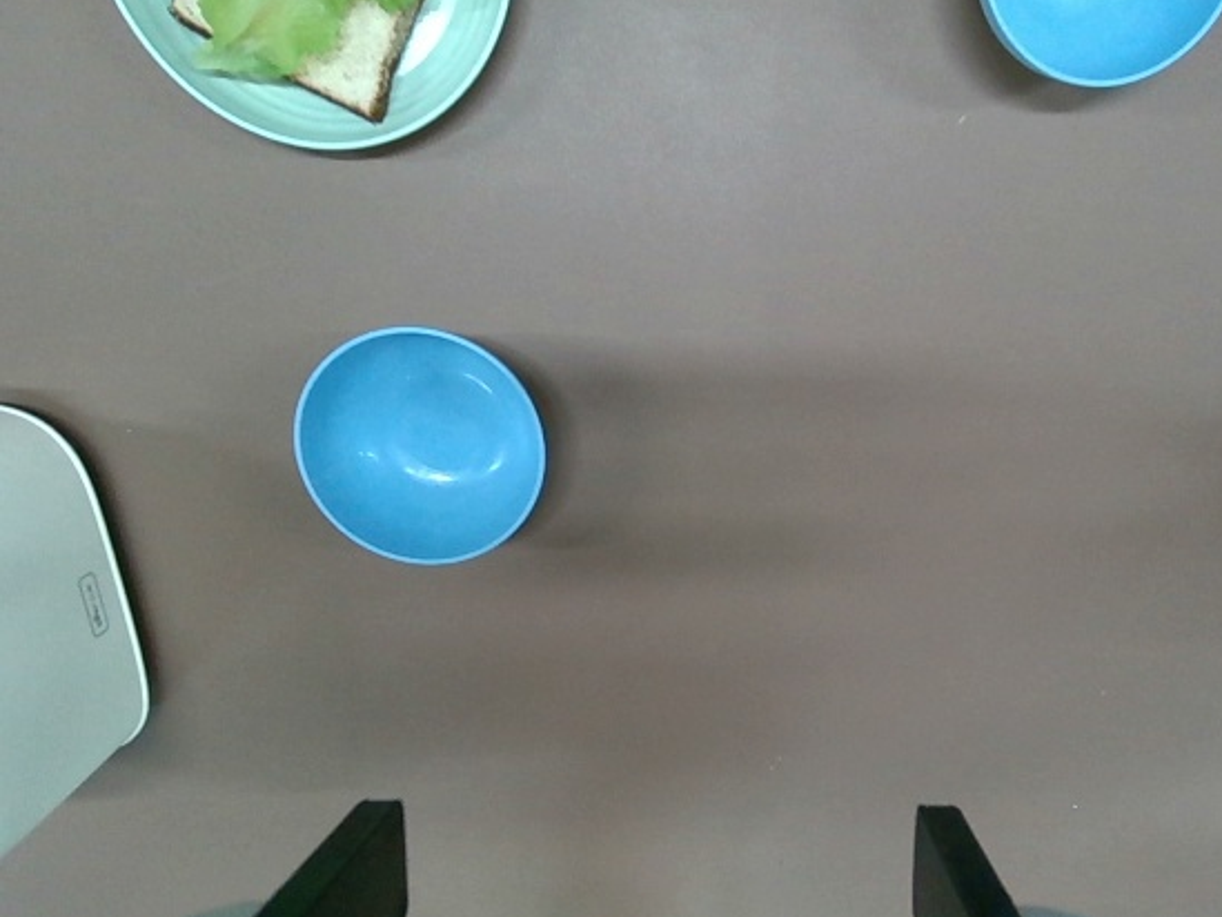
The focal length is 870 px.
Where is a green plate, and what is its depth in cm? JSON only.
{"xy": [468, 3], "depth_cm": 44.7}
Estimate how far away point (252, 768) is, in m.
0.595
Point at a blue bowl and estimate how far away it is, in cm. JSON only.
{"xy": [417, 437], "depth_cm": 51.4}
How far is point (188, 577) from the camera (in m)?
0.546
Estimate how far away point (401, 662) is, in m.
0.574
